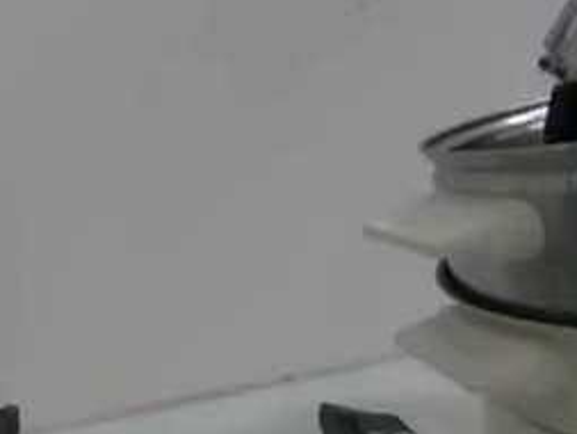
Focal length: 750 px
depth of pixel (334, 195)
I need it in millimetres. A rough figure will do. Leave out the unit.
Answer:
703
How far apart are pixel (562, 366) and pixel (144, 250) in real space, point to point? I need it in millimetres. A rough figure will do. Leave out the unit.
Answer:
427
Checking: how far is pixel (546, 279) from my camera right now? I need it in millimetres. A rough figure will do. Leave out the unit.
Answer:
328
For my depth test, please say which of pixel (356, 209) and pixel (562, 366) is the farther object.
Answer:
pixel (356, 209)
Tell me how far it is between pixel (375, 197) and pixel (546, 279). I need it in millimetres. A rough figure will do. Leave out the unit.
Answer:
385
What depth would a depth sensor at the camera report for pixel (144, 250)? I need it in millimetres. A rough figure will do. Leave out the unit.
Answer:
682
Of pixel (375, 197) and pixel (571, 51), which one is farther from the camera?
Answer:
pixel (375, 197)
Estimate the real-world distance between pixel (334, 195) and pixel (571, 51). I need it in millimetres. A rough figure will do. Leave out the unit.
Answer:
320
